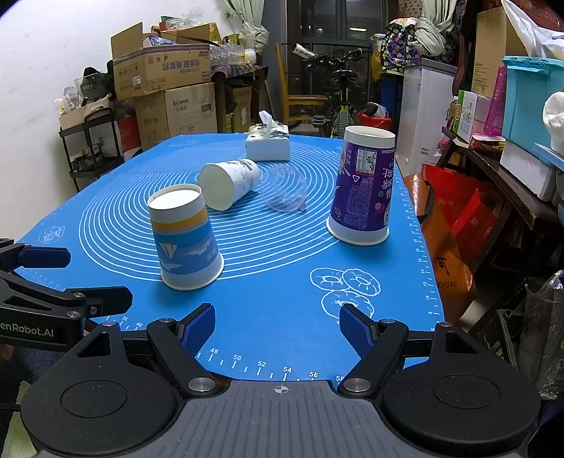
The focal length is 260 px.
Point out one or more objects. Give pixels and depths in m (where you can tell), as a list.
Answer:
- tall purple cup [363, 187]: 0.259 m
- white paper cup [228, 183]: 0.332 m
- clear plastic cup [284, 193]

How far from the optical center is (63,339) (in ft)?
0.28

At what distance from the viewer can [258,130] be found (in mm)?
533

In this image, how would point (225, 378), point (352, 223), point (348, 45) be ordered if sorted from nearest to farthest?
point (225, 378), point (352, 223), point (348, 45)

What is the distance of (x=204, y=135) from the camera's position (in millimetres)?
755

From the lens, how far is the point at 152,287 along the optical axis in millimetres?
243

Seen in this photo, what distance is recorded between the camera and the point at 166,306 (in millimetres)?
223

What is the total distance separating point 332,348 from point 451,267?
2.025 ft

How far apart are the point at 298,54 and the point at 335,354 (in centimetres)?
165.4

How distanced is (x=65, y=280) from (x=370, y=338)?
0.34 m

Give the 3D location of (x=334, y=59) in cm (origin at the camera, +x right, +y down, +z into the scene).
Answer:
(32.2, -113.0, 125.2)

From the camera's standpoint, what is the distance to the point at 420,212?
649 millimetres

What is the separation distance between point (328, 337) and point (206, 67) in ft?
4.80

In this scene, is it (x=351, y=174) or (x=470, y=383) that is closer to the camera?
(x=470, y=383)

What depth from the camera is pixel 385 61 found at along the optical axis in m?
1.56

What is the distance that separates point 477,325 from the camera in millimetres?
569

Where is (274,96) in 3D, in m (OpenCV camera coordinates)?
(-0.060, -1.380, 2.110)

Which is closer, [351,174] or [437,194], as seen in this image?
[351,174]
